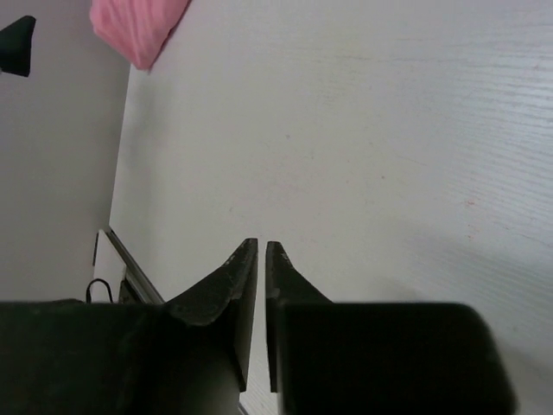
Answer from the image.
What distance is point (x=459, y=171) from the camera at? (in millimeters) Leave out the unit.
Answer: 220
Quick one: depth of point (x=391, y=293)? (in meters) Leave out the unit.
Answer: 0.253
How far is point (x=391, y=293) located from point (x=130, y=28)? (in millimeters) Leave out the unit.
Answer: 581
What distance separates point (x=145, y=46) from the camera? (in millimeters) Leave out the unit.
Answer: 562
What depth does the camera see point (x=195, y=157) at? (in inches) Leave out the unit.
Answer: 18.9
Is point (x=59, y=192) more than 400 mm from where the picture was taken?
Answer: Yes
